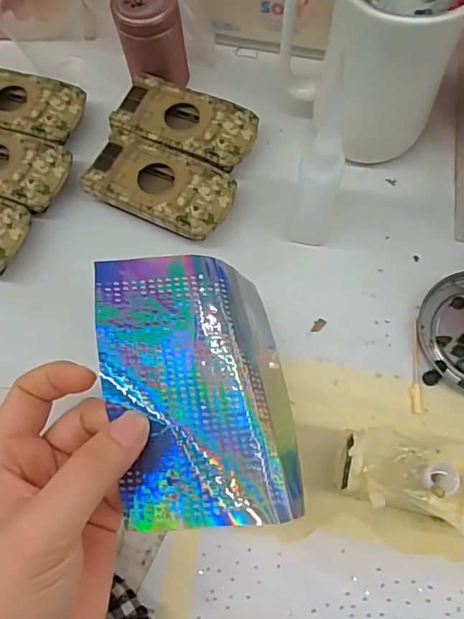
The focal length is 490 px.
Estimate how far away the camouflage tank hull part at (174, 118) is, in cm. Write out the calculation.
Edge pixels: (124, 97), (253, 146)
Actual size: about 9.7 cm
Size in the image = sqrt((253 - 124)^2 + (146 - 97)^2) = 138 px
Depth = focal length * actual size / size in the image = 490 * 9.7 / 138 = 34.4 cm
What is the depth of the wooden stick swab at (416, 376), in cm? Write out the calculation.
Edge pixels: (414, 320), (420, 414)
Actual size: about 5.6 cm
Size in the image = sqrt((420 - 414)^2 + (414 - 320)^2) = 94 px
Depth = focal length * actual size / size in the image = 490 * 5.6 / 94 = 29.2 cm
